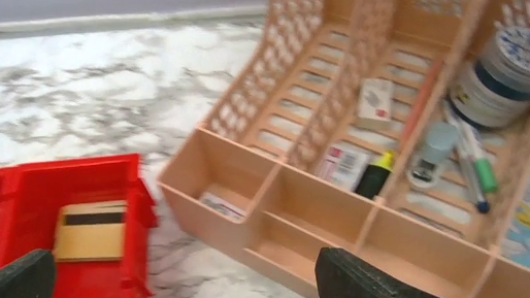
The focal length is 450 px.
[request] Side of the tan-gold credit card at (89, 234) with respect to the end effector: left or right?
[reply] left
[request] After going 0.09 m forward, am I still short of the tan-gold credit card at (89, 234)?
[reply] yes
